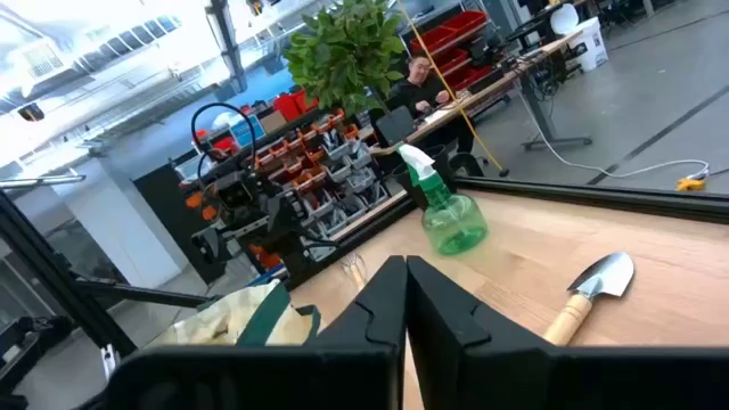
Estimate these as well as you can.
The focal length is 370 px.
**Question:** Would a small pan to the left move the trowel seen at (606, 278) closer to the edge of the picture?
**Answer:** Yes.

**Question:** Would shoving the trowel seen at (606, 278) rightward bring it closer to the middle of the picture?
**Answer:** No.

